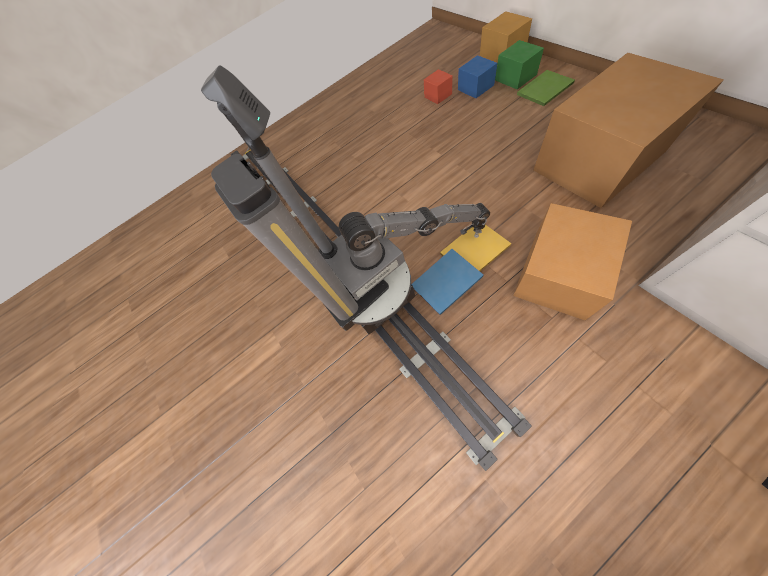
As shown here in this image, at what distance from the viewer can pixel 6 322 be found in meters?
2.178

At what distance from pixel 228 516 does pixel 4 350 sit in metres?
2.261

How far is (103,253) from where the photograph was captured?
7.564 ft

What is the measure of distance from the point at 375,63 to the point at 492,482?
3.416m

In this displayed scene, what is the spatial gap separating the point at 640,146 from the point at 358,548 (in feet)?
6.983

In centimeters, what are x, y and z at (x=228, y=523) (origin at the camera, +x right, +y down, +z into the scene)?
(-71.7, 108.5, 129.6)

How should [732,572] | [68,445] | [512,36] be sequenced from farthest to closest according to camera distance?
1. [512,36]
2. [68,445]
3. [732,572]

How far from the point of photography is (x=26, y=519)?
4.882ft

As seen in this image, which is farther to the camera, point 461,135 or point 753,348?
point 461,135

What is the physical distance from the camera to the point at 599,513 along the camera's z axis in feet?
3.503

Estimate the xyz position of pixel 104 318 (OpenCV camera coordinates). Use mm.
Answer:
(-1983, 216, 1995)

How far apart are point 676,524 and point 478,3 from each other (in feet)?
11.909

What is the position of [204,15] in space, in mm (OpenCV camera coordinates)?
(-2242, -3404, 3513)

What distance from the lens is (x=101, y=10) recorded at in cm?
303.3

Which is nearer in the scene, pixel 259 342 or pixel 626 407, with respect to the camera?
pixel 626 407

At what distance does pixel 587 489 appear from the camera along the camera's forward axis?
3.621ft

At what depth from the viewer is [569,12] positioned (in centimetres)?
199.4

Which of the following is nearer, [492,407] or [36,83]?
[492,407]

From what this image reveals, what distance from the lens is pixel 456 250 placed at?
1645mm

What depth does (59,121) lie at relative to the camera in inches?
132.58

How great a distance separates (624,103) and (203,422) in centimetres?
271.8

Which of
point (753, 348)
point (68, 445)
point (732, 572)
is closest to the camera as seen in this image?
point (732, 572)

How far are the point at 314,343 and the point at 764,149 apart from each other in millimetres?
2738
